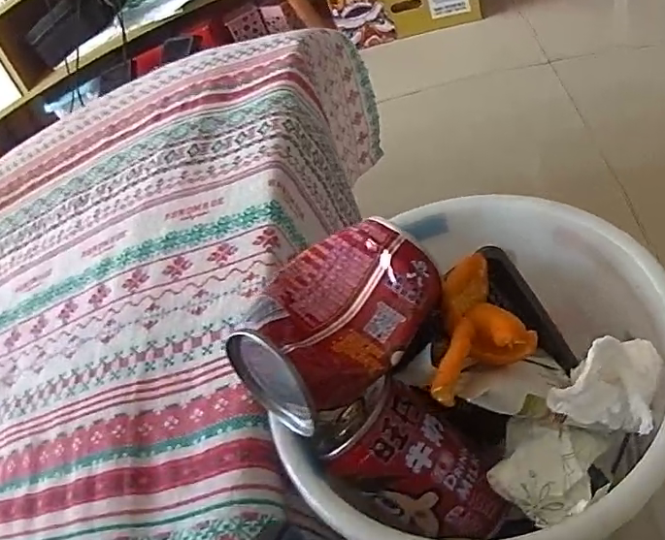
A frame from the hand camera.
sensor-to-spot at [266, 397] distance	242 mm
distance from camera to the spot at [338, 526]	210 mm
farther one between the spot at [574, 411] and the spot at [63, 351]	The spot at [63, 351]
